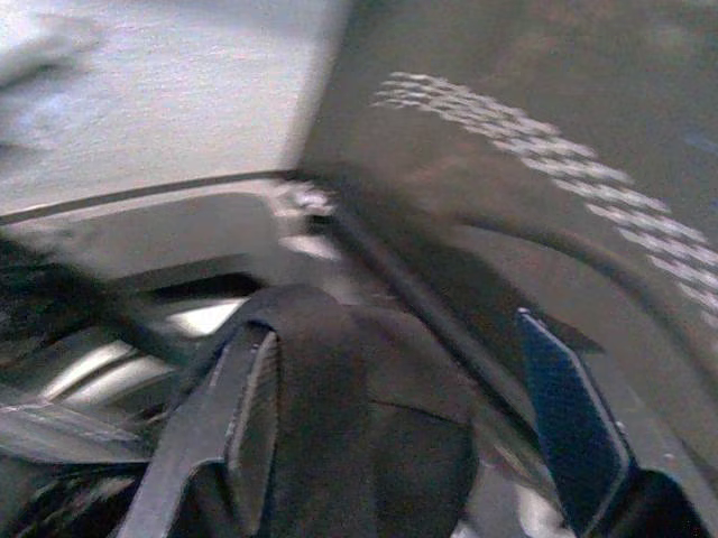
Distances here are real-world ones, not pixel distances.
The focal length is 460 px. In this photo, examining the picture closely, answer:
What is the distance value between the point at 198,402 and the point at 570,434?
0.067m

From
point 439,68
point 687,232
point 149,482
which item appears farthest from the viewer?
point 439,68

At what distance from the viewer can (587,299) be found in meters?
0.255

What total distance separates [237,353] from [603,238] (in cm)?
22.2

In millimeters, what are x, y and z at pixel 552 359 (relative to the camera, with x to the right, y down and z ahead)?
(39, 19, 92)

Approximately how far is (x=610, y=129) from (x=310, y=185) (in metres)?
0.261

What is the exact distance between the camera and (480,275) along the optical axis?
0.307m

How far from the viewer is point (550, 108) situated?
251mm

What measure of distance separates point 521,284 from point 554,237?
38 mm

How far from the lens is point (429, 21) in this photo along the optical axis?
291 mm

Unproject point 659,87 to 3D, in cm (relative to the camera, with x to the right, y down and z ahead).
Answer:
(14.1, -8.3, 21.3)

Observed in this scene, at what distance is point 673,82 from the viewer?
20.8 centimetres

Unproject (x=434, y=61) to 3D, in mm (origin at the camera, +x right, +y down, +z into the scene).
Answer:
(50, -133, 298)

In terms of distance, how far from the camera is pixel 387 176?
355 mm

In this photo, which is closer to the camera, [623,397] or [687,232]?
[623,397]

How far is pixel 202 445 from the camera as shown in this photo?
2.74 inches

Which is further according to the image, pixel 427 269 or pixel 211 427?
pixel 427 269

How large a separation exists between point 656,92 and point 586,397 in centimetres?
19.8

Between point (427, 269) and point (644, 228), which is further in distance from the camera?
point (427, 269)

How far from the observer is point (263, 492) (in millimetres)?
81

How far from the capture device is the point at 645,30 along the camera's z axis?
0.212 m

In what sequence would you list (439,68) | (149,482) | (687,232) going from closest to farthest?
1. (149,482)
2. (687,232)
3. (439,68)

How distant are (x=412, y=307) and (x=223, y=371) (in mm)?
272
